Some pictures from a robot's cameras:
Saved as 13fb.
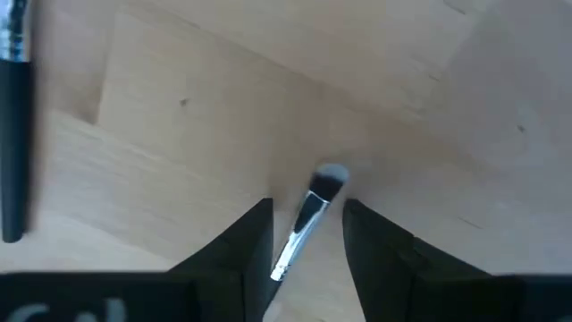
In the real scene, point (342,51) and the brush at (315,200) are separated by 52 mm, point to point.
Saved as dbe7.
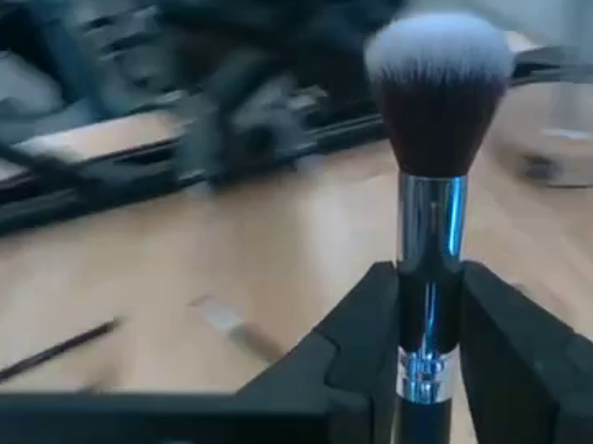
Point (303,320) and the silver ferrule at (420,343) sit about 276 mm from each other.
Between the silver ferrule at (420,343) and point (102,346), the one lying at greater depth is point (102,346).
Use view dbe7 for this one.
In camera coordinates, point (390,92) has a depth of 87 mm.
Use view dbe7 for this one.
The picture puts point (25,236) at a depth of 511 mm.
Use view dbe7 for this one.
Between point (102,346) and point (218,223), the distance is 137 mm.
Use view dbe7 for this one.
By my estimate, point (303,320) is 370 mm from the camera.
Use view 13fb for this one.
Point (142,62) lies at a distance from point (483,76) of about 109 mm.
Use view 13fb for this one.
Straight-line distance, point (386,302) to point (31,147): 149 mm.
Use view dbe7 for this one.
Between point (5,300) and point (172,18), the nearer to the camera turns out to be point (172,18).
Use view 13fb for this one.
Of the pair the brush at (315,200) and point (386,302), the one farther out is the brush at (315,200).
